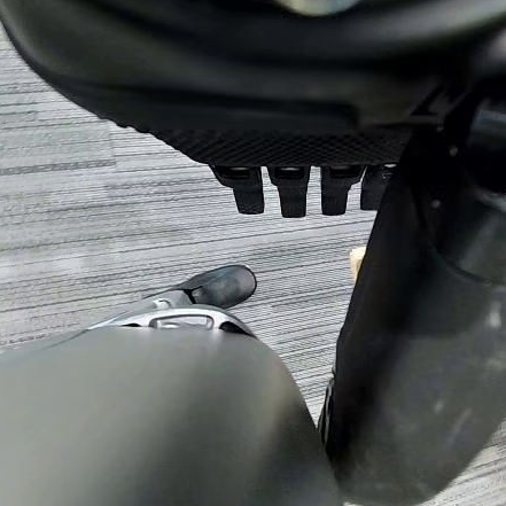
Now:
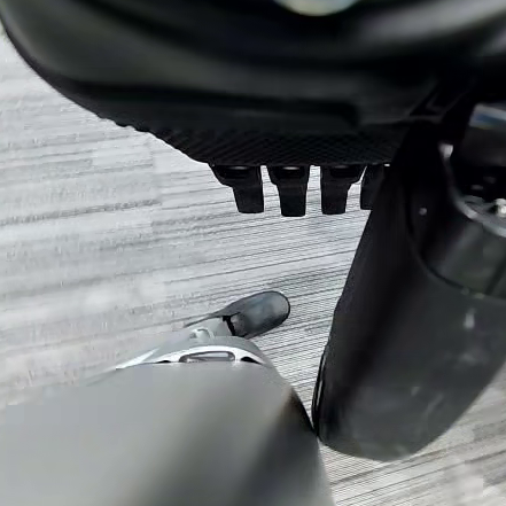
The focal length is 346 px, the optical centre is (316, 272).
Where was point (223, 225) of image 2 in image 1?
[186, 192]
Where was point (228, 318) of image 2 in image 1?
[190, 292]
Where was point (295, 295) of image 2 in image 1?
[262, 270]
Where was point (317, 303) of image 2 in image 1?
[285, 279]
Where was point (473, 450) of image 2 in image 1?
hidden
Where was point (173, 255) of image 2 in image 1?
[130, 222]
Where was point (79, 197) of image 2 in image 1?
[24, 153]
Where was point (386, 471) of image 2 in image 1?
hidden
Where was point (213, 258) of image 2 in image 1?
[175, 228]
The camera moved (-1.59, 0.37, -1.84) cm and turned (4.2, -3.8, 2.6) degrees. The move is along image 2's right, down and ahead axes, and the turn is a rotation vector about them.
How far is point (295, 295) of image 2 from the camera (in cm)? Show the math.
Same point in image 1: (262, 270)
Lens distortion: small
Without the rotation = (262, 270) rotated by (-4.2, 3.8, -2.6) degrees = (286, 297)
Parallax in x = 286 - 295 = -9 px, too small to triangulate
Depth by eye ≈ 61.2 cm
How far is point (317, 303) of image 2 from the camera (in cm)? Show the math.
Same point in image 1: (285, 279)
Lens distortion: small
Without the rotation = (285, 279) rotated by (-4.2, 3.8, -2.6) degrees = (309, 305)
Parallax in x = 309 - 317 = -8 px, too small to triangulate
Depth by eye ≈ 61.9 cm
